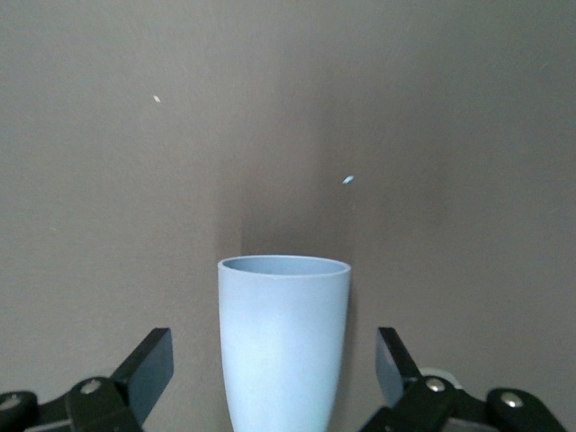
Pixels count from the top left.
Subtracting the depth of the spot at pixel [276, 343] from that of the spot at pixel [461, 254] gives 3.2 inches.
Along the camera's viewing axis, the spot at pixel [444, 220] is 10.3 inches out.
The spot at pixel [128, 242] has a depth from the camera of 9.4 inches.
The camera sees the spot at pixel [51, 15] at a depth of 9.7 inches.
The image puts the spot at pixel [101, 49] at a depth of 9.8 inches.
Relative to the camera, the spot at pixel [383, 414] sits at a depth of 3.4 inches.
